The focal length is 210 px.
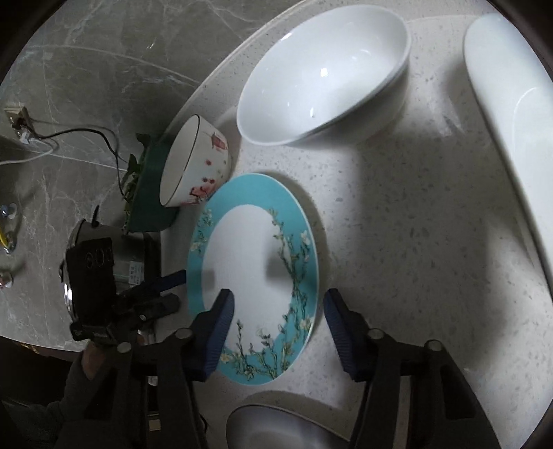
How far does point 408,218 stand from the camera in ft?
0.330

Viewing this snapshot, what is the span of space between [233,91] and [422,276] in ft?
0.991

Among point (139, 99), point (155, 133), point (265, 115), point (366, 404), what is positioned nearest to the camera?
point (366, 404)

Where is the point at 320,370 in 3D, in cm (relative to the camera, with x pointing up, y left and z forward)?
(-9.1, -3.0, 12.4)

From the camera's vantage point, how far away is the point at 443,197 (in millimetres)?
86

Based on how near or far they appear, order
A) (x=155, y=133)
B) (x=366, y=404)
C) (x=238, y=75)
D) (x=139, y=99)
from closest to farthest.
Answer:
(x=366, y=404) < (x=238, y=75) < (x=139, y=99) < (x=155, y=133)

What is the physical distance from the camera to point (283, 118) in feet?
0.462

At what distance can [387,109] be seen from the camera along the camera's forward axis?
0.076 m

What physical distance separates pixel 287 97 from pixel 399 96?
9.6 centimetres

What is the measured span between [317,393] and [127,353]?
0.126 metres

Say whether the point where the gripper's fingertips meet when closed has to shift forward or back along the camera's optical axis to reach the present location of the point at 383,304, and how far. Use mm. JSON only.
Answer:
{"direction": "back", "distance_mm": 25}

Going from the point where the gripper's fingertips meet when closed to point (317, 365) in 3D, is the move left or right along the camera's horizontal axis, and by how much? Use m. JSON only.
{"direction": "right", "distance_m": 0.027}

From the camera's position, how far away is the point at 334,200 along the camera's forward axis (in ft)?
0.447

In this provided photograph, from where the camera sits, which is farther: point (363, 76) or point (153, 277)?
point (153, 277)

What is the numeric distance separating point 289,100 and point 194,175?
0.370ft

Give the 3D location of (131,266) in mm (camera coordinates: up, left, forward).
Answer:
(-51, 280, 336)

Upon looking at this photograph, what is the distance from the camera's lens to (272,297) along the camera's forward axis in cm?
16.4

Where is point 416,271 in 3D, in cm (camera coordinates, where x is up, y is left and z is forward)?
(-1.7, -7.4, 9.4)

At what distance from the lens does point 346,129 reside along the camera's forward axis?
0.269 ft

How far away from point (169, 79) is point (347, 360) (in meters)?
0.363

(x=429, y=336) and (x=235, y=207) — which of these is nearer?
(x=429, y=336)

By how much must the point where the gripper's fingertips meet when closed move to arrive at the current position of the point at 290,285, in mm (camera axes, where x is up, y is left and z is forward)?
(3, -9, 24)

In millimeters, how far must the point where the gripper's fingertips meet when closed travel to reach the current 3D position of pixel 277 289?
33

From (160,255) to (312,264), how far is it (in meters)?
0.379

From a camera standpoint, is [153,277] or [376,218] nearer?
[376,218]

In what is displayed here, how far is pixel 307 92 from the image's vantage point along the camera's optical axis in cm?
14.1

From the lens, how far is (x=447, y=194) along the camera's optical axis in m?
0.084
